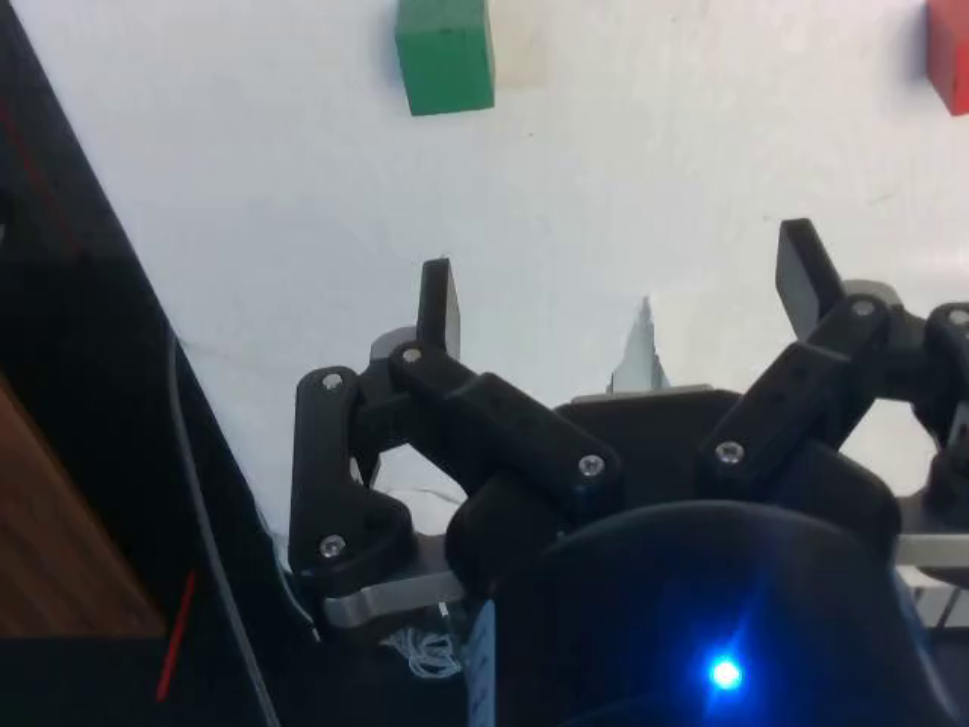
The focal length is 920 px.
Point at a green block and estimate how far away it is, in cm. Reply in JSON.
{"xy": [445, 56], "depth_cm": 50.2}
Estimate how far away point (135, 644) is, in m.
1.787
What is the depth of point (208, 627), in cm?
181.1
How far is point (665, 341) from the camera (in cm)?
72.0
